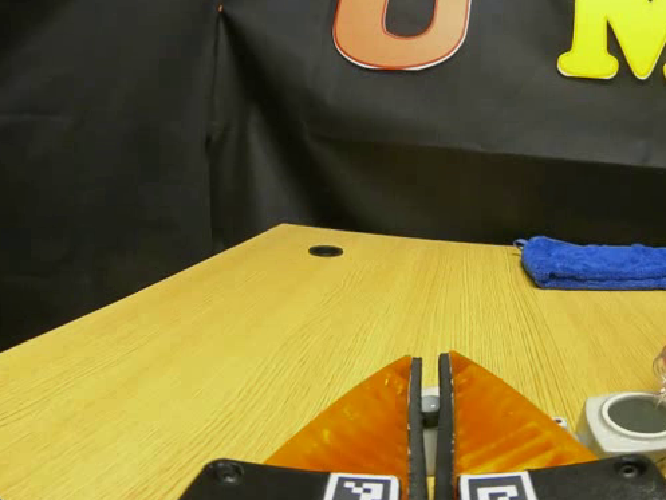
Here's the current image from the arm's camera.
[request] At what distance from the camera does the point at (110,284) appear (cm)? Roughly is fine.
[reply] 77
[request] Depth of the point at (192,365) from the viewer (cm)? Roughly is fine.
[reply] 31
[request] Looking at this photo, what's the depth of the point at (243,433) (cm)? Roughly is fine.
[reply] 24
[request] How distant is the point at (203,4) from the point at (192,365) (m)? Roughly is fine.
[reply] 0.82
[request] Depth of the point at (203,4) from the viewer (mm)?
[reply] 744
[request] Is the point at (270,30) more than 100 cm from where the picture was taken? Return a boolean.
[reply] false
